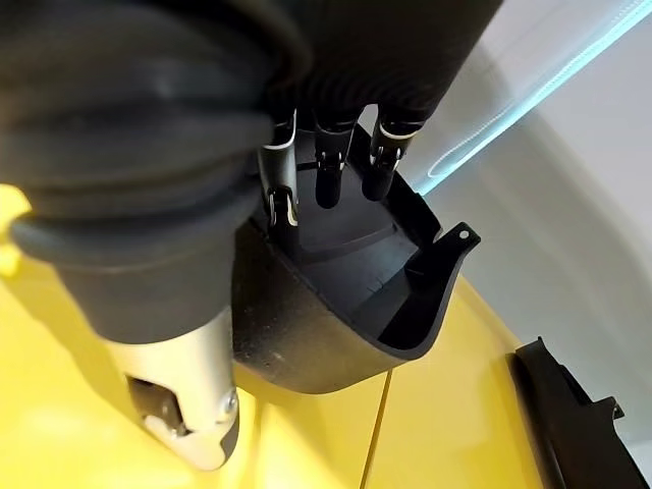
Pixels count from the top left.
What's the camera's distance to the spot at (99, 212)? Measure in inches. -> 2.2 in.
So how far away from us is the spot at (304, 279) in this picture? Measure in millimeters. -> 110 mm.
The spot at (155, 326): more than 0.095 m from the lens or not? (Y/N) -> N.
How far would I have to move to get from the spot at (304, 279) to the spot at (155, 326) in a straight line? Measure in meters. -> 0.052 m.
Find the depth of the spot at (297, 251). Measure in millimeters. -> 165 mm.
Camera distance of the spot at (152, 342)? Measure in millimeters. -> 70 mm.
